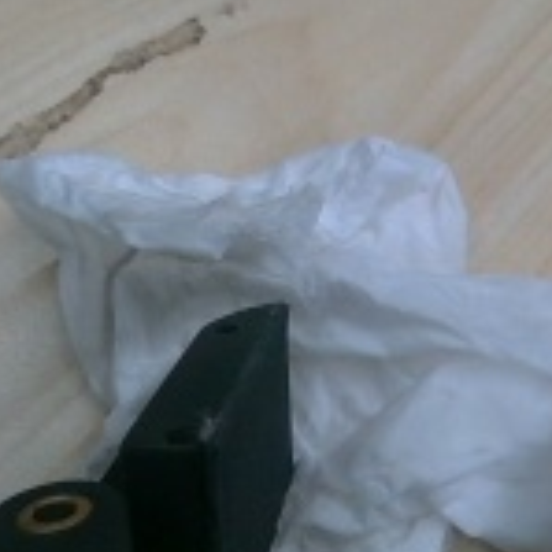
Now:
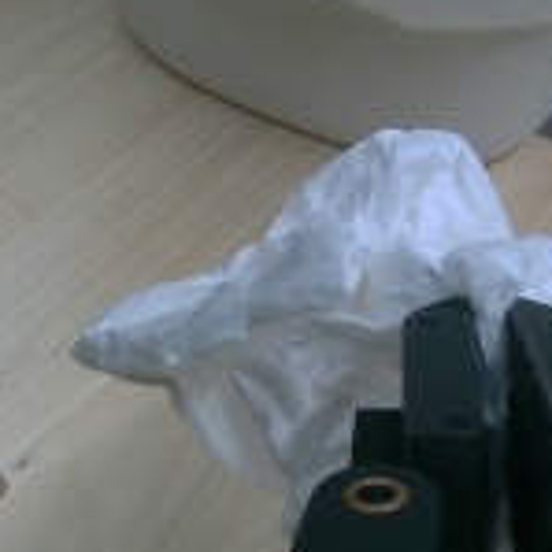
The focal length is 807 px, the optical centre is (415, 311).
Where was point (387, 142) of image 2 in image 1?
moved
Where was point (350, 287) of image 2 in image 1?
moved
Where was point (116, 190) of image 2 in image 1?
out of view
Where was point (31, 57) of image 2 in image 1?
out of view
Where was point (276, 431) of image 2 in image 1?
moved
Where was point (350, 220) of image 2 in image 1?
moved
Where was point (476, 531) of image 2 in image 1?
on the gripper
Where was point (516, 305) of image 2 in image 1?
moved
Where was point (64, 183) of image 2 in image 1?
out of view
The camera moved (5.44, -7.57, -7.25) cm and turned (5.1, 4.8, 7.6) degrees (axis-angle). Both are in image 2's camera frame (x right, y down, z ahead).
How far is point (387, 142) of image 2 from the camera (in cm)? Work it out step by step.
Match in image 1: it moved, so can't triangulate
Estimated depth ≈ 14.3 cm
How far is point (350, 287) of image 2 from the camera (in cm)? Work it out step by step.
Match in image 1: it moved, so can't triangulate
Estimated depth ≈ 12.3 cm
